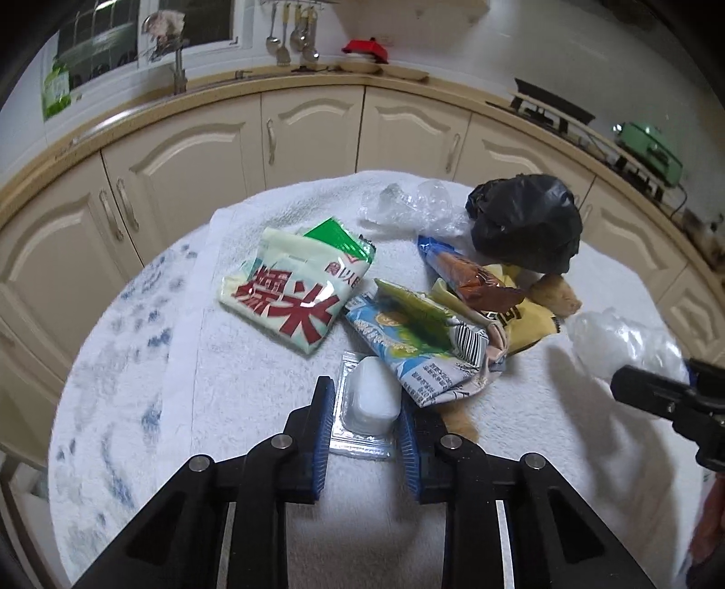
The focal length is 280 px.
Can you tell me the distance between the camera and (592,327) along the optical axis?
0.388 ft

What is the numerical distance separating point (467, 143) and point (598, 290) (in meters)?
0.727

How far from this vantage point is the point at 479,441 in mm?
118

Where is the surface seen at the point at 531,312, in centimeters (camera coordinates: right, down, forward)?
(8.1, -0.3, 12.6)

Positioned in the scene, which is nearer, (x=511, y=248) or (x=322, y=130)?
(x=511, y=248)

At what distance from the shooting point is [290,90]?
0.596 meters

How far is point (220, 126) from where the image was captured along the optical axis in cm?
52.6

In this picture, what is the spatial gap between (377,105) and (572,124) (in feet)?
2.167

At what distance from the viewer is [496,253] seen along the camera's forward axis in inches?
7.12

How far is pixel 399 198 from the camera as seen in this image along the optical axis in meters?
0.223

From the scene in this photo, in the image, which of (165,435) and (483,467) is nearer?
(483,467)

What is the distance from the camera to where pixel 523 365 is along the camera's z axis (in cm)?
14.8

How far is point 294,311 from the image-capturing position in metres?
0.142

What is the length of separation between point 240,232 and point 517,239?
0.196 metres

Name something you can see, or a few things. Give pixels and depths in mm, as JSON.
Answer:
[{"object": "silver foil backing", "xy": [361, 446], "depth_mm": 112}, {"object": "white terry-cloth tabletop", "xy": [242, 412], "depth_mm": 117}]

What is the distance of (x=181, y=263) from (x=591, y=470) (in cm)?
29.6

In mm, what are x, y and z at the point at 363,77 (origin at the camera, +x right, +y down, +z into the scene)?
(-8, -821, 732)

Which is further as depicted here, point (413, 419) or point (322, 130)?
point (322, 130)
